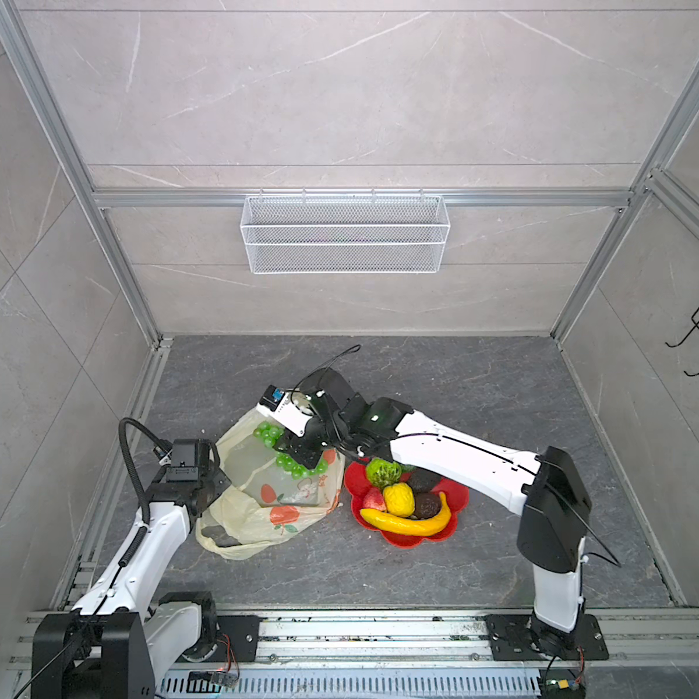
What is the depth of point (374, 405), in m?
0.628
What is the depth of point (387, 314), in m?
1.217
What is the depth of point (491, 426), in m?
1.042
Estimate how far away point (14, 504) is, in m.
0.742
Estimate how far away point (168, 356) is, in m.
1.198
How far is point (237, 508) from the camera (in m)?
0.866
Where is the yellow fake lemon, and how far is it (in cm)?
(399, 498), 85.8 cm
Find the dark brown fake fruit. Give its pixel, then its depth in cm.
(427, 505), 85.2 cm
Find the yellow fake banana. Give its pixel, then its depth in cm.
(423, 528), 81.2 cm
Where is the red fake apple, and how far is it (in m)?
(373, 499), 0.863 m
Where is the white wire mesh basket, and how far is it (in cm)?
(303, 230), 92.1 cm
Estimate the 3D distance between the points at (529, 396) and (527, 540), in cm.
67.2
